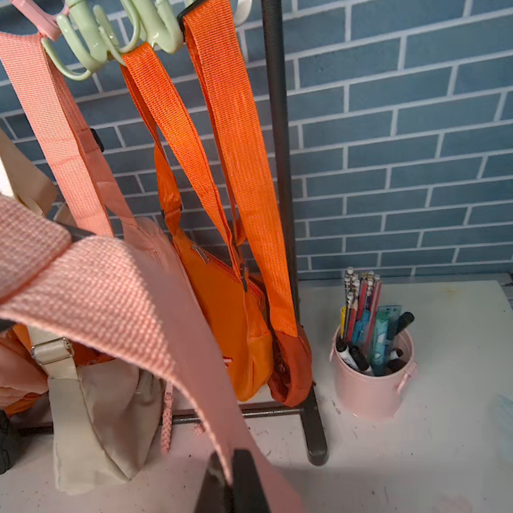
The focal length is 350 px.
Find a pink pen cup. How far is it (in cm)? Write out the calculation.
Pixel: (367, 393)
Opposite edges: (335, 385), (416, 370)
Size in pixels = sqrt((416 - 335)^2 + (385 - 370)^2) = 82 px
Actual size: about 10.2 cm
Depth = focal length * actual size / size in pixels = 350 * 10.2 / 82 = 43.5 cm
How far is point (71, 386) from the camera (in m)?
0.368
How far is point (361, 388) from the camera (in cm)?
44.0
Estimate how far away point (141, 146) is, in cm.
56.4
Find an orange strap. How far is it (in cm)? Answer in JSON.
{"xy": [206, 20], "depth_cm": 25.9}
